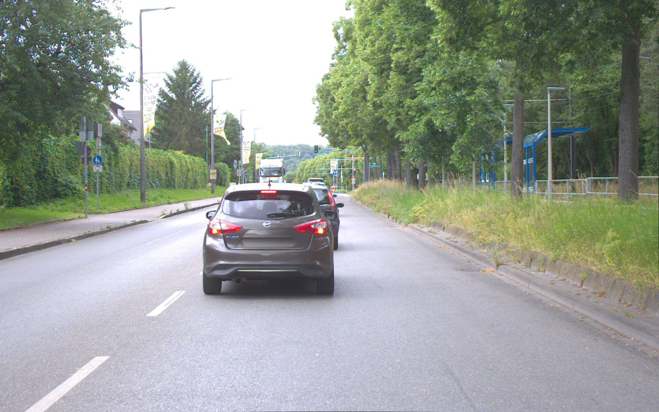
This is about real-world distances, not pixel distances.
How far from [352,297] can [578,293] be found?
3.00 m

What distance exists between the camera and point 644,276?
1353cm

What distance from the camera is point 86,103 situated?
3921 cm

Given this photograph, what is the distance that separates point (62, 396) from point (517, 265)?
1325cm

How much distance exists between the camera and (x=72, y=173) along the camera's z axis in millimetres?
55023

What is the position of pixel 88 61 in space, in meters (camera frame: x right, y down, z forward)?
(-7.97, -4.67, 39.31)

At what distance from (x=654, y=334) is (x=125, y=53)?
29908mm

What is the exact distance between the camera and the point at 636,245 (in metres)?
14.4

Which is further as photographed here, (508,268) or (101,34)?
(101,34)

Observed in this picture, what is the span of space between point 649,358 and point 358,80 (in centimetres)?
5444

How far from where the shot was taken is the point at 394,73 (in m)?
56.3

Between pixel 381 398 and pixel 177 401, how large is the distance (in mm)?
1474

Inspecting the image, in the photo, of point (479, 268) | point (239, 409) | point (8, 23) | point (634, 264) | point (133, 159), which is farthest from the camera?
point (133, 159)

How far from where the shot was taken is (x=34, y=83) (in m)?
42.5

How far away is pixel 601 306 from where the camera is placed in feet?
45.7

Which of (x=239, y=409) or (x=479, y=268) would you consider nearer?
(x=239, y=409)

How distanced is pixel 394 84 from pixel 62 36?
22.5 metres

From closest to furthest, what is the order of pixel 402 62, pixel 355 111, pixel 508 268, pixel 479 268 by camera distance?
pixel 508 268 < pixel 479 268 < pixel 402 62 < pixel 355 111

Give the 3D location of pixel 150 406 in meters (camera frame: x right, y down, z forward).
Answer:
(-1.24, 1.42, 8.21)

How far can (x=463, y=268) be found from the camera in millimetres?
21694

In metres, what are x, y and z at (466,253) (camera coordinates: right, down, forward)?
(3.10, 1.13, 26.14)

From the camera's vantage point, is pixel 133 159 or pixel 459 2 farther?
pixel 133 159

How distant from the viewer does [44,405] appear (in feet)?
27.1
